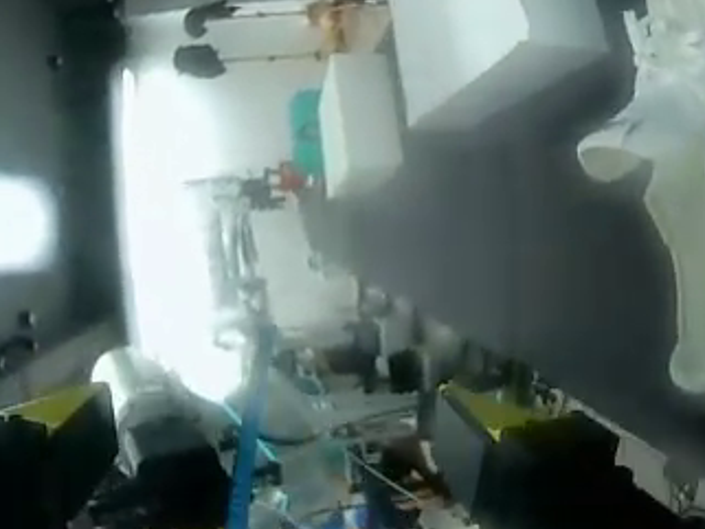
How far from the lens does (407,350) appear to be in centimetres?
258.4

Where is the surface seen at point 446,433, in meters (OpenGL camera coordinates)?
(0.024, -0.042, -0.108)

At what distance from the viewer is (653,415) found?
0.36m

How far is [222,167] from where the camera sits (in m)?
4.23

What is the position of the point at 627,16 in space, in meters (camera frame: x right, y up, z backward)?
(0.194, 0.157, -0.241)

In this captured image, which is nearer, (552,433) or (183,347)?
(552,433)

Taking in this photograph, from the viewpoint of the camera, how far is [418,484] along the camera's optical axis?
2400 millimetres

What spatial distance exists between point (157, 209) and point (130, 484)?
4285 millimetres

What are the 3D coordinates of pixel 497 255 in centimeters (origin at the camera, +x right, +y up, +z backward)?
(22.0, 1.0, -68.0)

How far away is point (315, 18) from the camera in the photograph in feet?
13.63

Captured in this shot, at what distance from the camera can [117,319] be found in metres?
4.20

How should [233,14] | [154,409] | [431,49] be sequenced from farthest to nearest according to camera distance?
[233,14]
[431,49]
[154,409]

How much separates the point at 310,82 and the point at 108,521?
451.9 centimetres

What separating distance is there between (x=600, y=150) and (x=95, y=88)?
490.8 centimetres

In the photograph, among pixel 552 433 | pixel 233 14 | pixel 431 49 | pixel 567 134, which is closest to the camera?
pixel 552 433

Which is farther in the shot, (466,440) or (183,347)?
(183,347)

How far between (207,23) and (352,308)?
126.50 inches

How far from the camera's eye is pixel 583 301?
47.9cm

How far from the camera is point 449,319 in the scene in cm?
90.7

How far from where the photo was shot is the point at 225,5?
4.03 m

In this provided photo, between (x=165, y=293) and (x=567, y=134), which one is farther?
(x=165, y=293)

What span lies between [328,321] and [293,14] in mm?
3106

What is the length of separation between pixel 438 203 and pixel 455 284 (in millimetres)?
163
